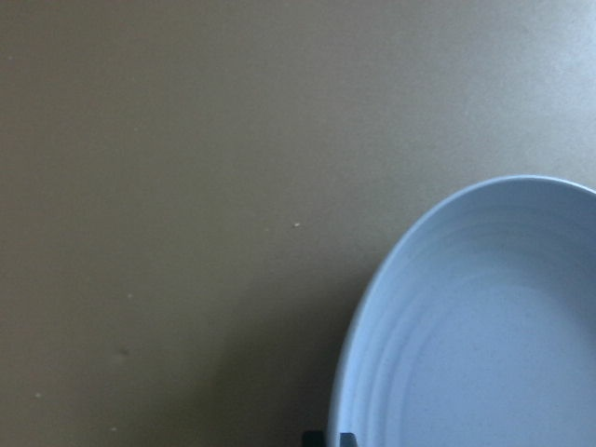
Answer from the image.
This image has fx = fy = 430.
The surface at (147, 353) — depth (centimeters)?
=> 16.0 cm
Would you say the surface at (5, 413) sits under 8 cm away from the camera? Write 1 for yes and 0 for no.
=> 0
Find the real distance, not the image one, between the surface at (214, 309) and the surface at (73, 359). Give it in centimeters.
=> 5.2 cm
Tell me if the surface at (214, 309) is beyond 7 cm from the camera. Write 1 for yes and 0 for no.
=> 1
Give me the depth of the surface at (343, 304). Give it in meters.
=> 0.187 m
